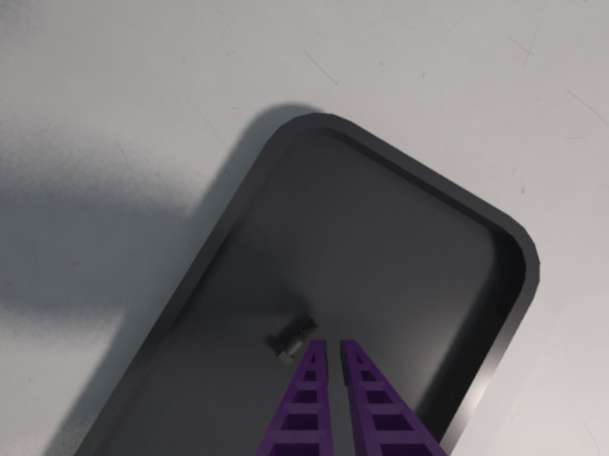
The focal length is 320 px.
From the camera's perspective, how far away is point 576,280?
147 millimetres

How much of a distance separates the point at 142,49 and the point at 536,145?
187mm

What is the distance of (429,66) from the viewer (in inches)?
5.88

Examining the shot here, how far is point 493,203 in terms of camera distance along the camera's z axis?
0.147 meters

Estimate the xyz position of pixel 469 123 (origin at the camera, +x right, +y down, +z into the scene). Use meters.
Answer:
(0.077, -0.049, 0.149)

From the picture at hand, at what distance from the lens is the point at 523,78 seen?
5.94 inches

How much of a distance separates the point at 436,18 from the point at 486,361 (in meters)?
0.156

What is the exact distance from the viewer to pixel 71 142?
141 mm

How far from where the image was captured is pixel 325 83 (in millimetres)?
147

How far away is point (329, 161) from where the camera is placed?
0.467ft

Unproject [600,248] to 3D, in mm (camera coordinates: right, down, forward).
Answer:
(138, 9, 148)

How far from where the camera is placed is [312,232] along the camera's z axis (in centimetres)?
14.0

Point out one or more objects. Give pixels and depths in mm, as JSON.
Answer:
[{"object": "tray", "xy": [340, 269], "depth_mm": 140}]

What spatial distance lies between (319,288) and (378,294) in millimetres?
26

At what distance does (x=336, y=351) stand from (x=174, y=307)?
70 mm
